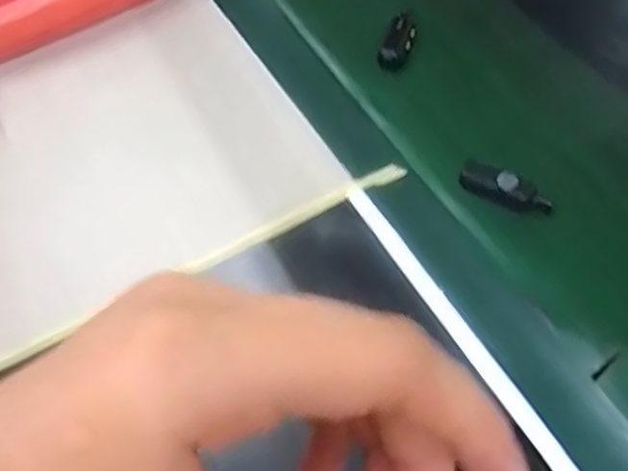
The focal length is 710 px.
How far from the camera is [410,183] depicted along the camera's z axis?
0.428 m

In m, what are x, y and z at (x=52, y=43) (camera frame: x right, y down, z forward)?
(-0.197, -0.145, 0.562)

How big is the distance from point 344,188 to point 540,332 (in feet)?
0.463

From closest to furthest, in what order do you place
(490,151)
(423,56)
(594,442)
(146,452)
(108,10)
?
(146,452) → (594,442) → (490,151) → (423,56) → (108,10)

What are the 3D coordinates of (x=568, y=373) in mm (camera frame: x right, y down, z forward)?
(128, 69, 346)

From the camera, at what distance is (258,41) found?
1.879 feet

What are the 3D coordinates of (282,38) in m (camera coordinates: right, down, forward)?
(-0.024, -0.150, 0.554)

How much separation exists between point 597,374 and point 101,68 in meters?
0.405

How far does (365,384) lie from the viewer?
0.371 ft

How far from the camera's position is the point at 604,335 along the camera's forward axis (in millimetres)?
362

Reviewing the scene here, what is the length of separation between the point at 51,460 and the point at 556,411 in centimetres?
27.7

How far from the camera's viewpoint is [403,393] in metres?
0.115

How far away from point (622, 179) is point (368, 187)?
159mm

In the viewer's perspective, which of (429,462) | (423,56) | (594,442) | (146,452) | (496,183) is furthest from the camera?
(423,56)

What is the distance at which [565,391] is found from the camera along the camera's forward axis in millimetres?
337

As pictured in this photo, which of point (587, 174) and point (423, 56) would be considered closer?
point (587, 174)

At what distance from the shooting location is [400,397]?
0.116 m

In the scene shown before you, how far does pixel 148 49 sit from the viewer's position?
1.824 feet

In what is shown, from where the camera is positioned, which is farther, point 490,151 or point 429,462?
point 490,151

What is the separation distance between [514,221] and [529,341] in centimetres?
8.6

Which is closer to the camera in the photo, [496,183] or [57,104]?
[496,183]

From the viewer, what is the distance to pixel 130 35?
55.7 centimetres

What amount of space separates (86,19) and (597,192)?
0.393 meters
